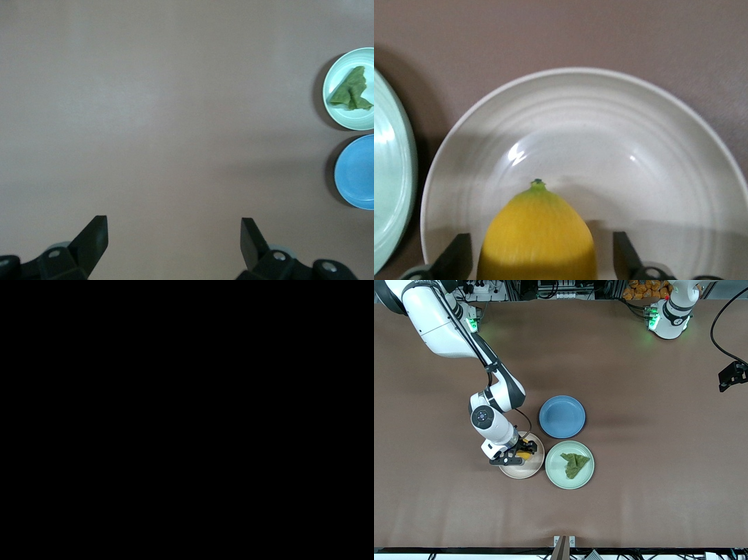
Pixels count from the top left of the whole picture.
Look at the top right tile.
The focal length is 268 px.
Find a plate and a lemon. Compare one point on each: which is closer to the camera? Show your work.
Plate: at (613, 134), depth ≈ 16.8 cm
Lemon: at (538, 244), depth ≈ 12.4 cm
Comparison: 12.4 < 16.8
Answer: lemon
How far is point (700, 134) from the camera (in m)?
0.15
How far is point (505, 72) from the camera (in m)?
0.19
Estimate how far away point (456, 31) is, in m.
0.20
